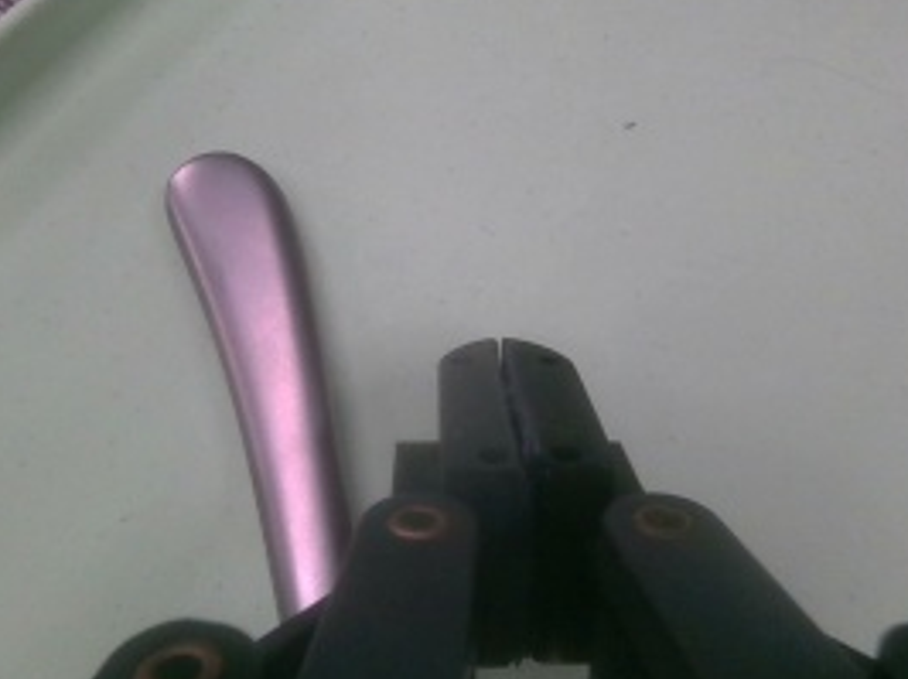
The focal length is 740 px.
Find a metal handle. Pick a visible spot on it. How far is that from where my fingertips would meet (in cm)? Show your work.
Where the fingertips would meet: pixel (490, 407), depth ≈ 11.4 cm
Metal handle: pixel (261, 373), depth ≈ 11.4 cm
Forward = object depth - fingertip depth = 11.4 - 11.4 = 0.0 cm
Right of the fingertips ≈ -3.5 cm
Down from the fingertips ≈ -0.5 cm
Total distance = √(forward² + right² + down²) = √(0.0² + (-3.5)² + (-0.5)²) = 3.5 cm
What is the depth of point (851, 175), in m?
0.136
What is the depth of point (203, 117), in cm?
12.9
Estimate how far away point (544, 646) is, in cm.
7.8
